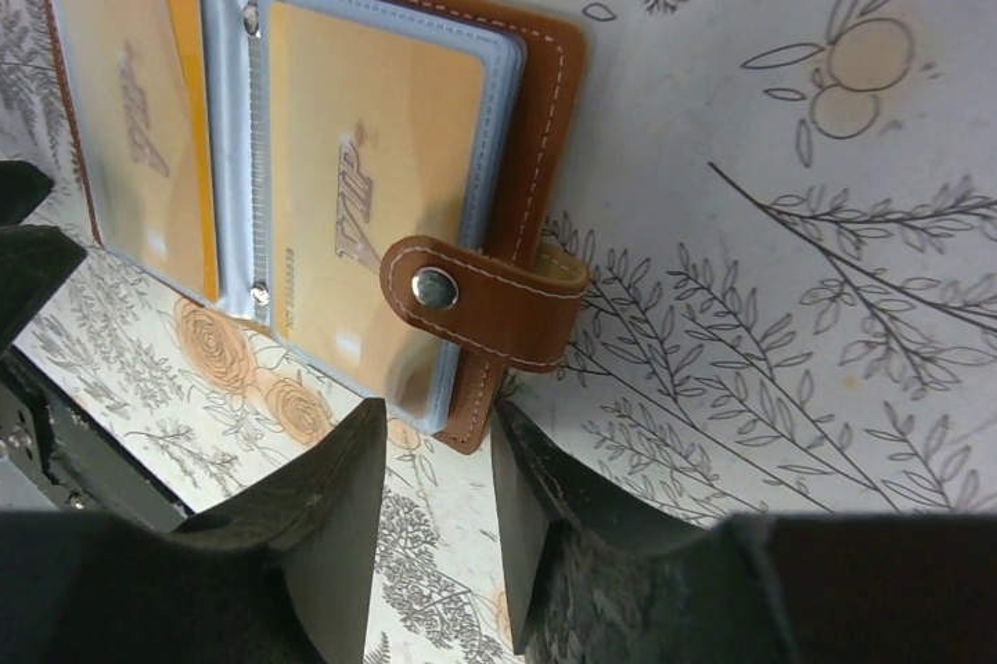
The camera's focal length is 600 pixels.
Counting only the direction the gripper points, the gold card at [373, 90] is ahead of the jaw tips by 3.3 centimeters.
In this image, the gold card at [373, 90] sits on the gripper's left.
